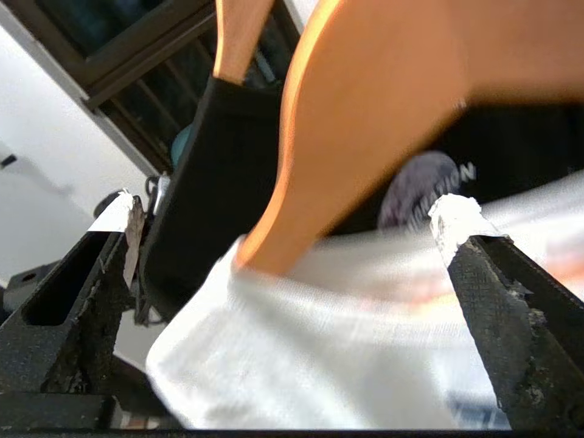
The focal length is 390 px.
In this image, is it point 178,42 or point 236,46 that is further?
point 178,42

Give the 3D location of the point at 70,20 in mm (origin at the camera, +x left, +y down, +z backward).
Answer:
(792, -713, -1334)

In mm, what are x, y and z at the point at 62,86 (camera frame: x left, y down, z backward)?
(834, -481, -1351)

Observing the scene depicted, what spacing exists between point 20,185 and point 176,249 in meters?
1.404

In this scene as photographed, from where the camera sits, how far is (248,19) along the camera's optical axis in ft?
0.817

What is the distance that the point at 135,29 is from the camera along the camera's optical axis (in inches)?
54.49

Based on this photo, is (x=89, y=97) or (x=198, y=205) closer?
(x=198, y=205)

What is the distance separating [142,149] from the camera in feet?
5.382

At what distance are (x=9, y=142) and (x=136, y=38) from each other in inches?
24.36

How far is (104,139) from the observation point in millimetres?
1501

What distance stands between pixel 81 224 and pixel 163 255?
1505 mm

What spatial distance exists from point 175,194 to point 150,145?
1.490 metres

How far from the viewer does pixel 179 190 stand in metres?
0.284

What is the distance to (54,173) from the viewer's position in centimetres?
150.7

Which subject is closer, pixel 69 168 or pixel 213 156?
pixel 213 156

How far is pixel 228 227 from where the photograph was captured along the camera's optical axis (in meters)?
0.312

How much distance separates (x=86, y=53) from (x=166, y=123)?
387mm

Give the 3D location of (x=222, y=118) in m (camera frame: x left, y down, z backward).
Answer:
(0.050, -0.071, -0.276)

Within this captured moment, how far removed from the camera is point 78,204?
1.616 m

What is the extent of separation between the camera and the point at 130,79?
1.451m

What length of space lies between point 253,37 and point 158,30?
1.381 metres
